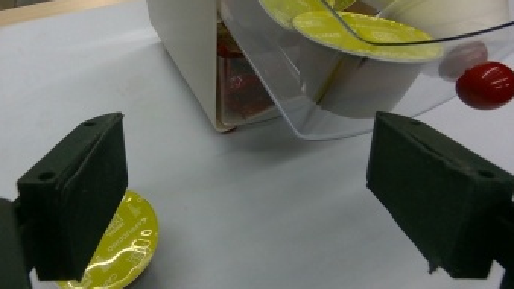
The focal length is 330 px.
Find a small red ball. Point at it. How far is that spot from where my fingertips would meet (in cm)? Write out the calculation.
Where the fingertips would meet: pixel (252, 125), depth: about 11.2 cm
Small red ball: pixel (487, 84), depth: about 11.3 cm
Ahead = object depth - fingertip depth = 11.3 - 11.2 = 0.1 cm
Right of the fingertips: about 8.2 cm
Down from the fingertips: about -1.4 cm
Total distance = sqrt(ahead^2 + right^2 + down^2) = sqrt(0.1^2 + 8.2^2 + (-1.4)^2) = 8.3 cm
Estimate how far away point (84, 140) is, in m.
0.080
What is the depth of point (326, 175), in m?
0.223
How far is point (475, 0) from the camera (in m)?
0.131
